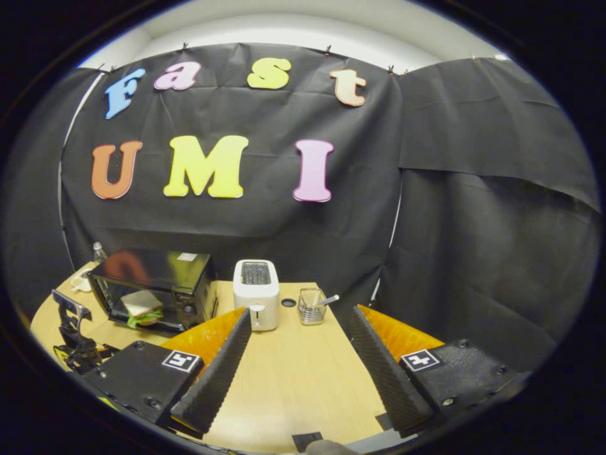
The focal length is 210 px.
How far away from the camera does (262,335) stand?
0.49 m

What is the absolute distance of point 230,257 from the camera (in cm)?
85.0

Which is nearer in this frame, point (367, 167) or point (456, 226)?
point (456, 226)

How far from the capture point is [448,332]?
0.51 m

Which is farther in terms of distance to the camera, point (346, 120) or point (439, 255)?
point (346, 120)

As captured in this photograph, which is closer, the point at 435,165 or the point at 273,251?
the point at 435,165

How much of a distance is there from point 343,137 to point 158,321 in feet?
3.39

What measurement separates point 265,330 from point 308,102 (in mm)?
1017

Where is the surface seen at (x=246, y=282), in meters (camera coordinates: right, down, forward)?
(-0.149, 0.165, 0.508)

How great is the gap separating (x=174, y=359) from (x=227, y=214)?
0.81 m

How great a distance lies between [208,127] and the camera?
710mm

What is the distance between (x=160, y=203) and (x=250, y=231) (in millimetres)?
431

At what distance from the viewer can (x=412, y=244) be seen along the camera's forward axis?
2.686ft

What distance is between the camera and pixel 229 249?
84.0cm

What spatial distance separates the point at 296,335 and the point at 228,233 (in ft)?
1.78

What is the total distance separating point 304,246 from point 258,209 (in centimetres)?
27.7

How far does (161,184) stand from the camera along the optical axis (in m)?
0.70

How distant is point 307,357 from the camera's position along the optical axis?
42.2 cm

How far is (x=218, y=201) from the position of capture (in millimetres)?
791

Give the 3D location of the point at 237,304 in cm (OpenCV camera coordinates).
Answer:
(-17.3, 23.3, 48.5)

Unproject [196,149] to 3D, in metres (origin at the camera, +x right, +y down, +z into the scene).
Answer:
(-0.449, -0.382, 0.722)
